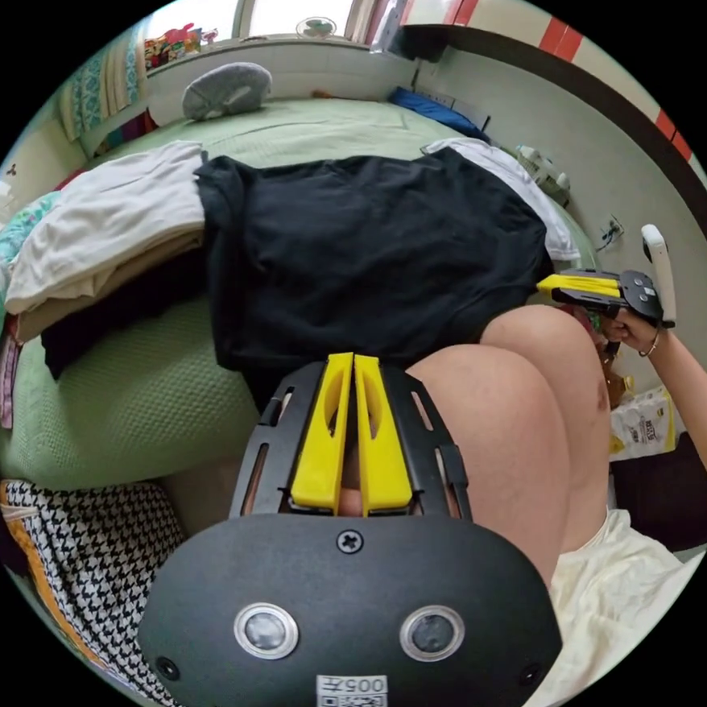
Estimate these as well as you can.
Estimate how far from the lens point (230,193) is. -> It's 23.3 centimeters away.
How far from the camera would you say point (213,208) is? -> The camera is 22.2 centimeters from point (213,208).
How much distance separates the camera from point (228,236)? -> The depth is 23.0 centimeters.
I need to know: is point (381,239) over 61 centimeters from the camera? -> No.
